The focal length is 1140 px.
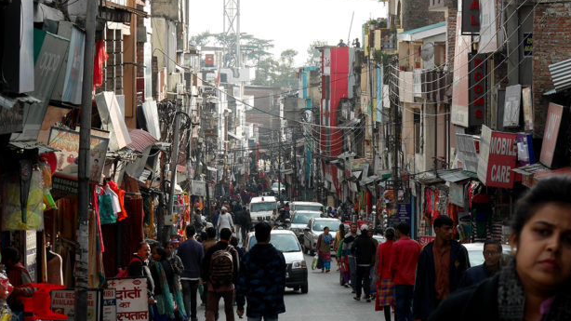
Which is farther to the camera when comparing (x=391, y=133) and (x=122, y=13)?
(x=391, y=133)

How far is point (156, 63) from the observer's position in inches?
1912

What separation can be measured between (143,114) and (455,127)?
12.8m

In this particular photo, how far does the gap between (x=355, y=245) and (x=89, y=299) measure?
14.0 metres

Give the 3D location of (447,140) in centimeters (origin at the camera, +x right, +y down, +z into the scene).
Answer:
(654, -83, 4628)

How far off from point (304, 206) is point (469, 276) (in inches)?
2235

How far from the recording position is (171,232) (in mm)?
39575

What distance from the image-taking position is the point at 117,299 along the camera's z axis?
1770cm

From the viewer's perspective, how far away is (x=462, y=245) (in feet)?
51.7

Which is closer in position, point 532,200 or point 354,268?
point 532,200

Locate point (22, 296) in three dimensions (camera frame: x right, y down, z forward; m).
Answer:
(-3.34, 1.73, 14.44)

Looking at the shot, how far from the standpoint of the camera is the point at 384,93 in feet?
206

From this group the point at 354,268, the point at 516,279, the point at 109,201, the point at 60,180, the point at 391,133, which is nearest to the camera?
the point at 516,279

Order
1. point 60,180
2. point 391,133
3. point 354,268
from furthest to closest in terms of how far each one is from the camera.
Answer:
point 391,133 > point 354,268 > point 60,180

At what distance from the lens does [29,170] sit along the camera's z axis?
57.0ft

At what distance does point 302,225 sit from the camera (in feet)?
193

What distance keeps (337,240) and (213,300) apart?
21901 millimetres

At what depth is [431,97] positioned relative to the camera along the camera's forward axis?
47847 millimetres

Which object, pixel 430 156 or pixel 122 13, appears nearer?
pixel 122 13

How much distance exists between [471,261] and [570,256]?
42.0 feet

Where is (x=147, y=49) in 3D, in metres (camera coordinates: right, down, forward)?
(-5.04, -4.04, 41.49)

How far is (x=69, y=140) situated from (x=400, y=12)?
150 ft

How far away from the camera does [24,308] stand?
14.6 meters
